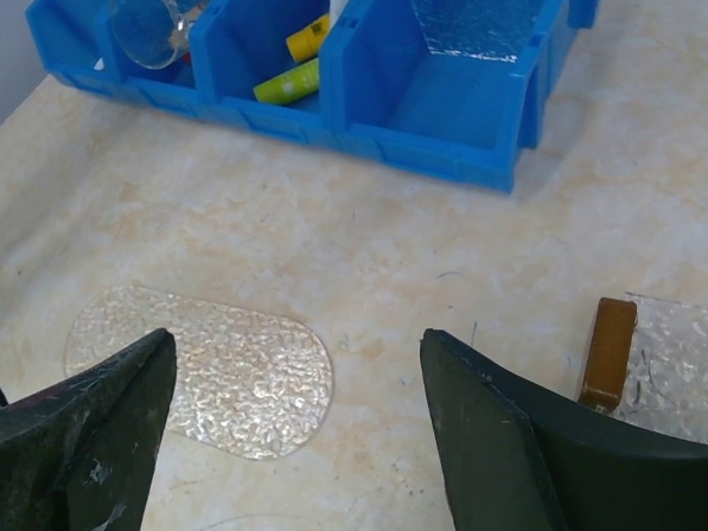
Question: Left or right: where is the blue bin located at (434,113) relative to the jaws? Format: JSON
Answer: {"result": "right"}

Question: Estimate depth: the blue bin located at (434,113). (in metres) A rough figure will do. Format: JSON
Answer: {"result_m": 0.47}

